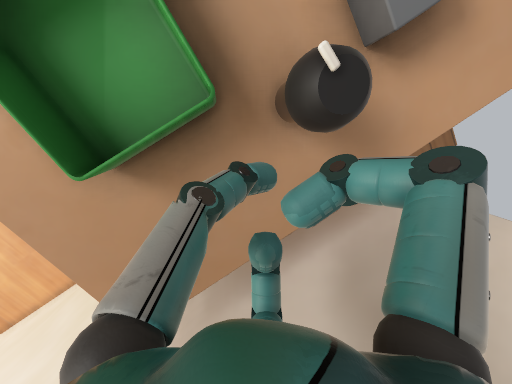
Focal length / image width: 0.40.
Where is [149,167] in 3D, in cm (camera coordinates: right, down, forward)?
(-10.1, -2.3, 20.7)

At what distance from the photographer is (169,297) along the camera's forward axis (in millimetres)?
55

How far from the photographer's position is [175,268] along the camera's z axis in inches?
2.40

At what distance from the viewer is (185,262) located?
0.211ft

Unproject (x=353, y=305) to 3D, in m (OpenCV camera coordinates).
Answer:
(0.101, 0.118, 0.228)

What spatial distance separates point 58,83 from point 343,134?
255 mm

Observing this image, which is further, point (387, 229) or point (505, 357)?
point (387, 229)

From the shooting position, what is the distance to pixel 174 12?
0.578 ft

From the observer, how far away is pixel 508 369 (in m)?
0.140

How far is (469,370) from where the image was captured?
0.039 metres

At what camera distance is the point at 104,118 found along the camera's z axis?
0.611 ft

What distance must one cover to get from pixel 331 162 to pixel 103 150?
19.5 cm

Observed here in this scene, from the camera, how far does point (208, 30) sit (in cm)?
18.3

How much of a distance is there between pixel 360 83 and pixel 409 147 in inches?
6.26

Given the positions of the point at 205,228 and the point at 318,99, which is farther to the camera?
the point at 318,99

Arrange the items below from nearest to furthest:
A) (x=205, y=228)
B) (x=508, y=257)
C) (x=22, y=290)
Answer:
(x=205, y=228) < (x=508, y=257) < (x=22, y=290)

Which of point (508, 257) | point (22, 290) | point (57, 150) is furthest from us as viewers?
point (22, 290)

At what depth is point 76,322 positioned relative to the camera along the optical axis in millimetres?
628

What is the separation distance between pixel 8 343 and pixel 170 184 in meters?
1.232

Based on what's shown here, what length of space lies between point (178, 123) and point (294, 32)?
132 mm

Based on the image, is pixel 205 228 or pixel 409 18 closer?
pixel 205 228

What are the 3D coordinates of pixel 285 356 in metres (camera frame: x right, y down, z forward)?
(0.003, 0.019, 0.025)

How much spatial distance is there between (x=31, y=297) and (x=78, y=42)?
140.2cm
